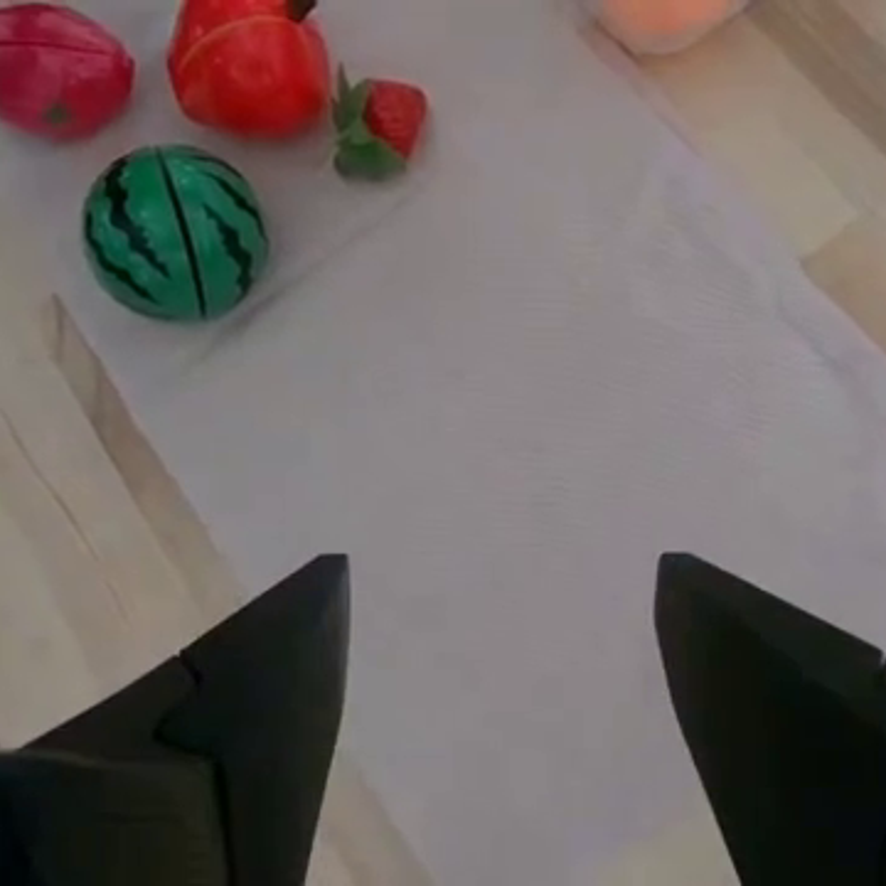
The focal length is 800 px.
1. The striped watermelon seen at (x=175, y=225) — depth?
about 26.1 cm
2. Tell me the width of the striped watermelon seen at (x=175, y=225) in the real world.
about 5.9 cm
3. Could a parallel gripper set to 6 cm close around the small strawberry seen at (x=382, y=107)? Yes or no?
yes
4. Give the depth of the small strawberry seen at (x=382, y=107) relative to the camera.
about 28.8 cm
